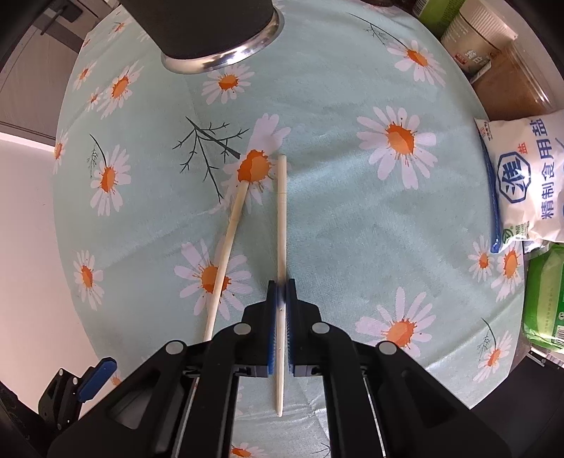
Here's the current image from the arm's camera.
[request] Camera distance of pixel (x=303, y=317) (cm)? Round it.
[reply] 9 centimetres or so.
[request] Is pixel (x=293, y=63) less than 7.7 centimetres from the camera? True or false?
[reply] False.
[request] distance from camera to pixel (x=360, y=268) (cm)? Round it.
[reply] Roughly 12 centimetres.
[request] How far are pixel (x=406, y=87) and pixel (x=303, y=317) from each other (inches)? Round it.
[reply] Roughly 7 inches in a straight line.
